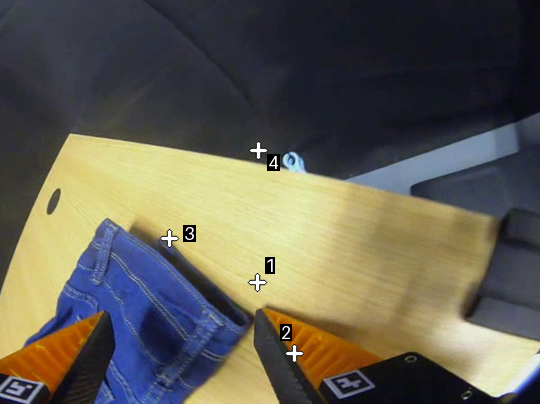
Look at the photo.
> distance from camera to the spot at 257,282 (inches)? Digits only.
6.7
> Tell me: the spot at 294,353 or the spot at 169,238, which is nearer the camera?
spot at 294,353
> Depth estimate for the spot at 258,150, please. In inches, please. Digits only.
29.1
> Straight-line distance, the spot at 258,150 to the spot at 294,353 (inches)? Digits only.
26.6
